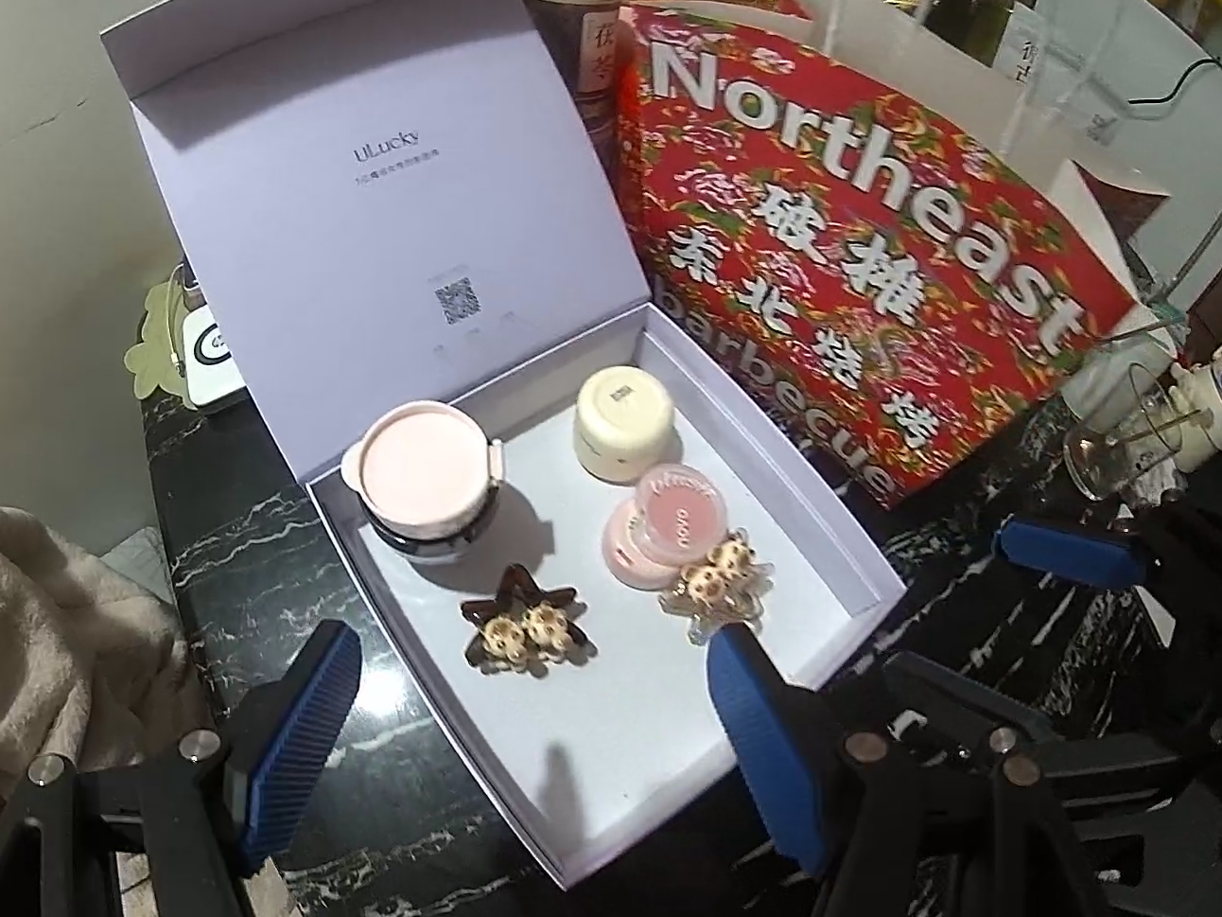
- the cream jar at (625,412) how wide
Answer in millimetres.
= 52
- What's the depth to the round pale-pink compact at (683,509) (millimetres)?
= 295
